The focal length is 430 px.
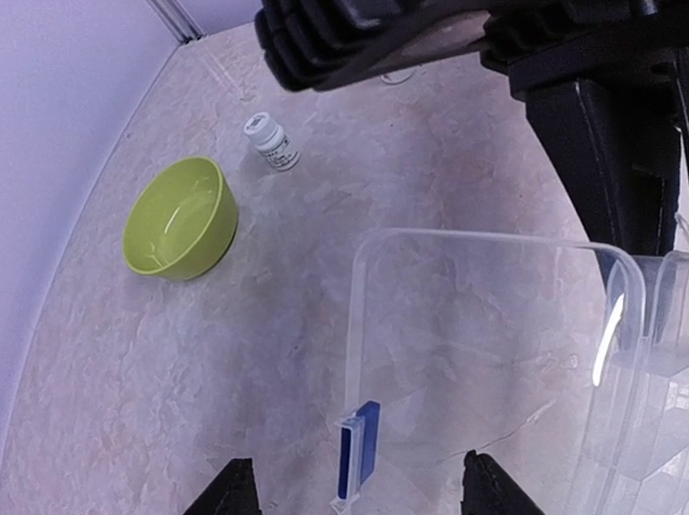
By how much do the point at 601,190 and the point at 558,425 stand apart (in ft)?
0.544

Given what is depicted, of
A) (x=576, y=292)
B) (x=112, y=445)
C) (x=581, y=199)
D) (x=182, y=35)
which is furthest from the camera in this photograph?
(x=182, y=35)

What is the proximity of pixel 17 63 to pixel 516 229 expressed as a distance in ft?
2.019

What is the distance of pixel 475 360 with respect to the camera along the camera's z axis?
235mm

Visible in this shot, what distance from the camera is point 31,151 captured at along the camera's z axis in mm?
452

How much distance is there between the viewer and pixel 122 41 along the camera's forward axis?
1.834ft

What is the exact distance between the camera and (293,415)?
0.264m

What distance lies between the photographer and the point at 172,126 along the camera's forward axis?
492 mm

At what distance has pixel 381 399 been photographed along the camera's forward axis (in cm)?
24.7

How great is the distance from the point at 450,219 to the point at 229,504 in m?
0.243

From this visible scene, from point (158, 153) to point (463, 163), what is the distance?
0.366 metres

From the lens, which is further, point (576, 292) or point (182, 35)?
point (182, 35)

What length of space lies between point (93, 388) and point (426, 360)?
0.318 m

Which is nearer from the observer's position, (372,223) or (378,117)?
(372,223)

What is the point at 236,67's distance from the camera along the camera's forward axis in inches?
19.49

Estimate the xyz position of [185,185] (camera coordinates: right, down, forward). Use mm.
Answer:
(-145, -66, 366)

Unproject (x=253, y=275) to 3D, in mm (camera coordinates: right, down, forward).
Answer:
(-72, 14, 329)

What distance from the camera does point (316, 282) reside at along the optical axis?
0.994 ft

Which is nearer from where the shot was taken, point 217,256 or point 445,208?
point 445,208

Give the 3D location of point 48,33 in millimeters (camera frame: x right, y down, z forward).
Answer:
(-417, -318, 438)

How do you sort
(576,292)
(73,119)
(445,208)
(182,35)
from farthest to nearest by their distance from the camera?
(182,35) > (73,119) > (445,208) > (576,292)

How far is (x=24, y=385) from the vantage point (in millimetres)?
404

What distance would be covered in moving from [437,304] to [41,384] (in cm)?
44.6
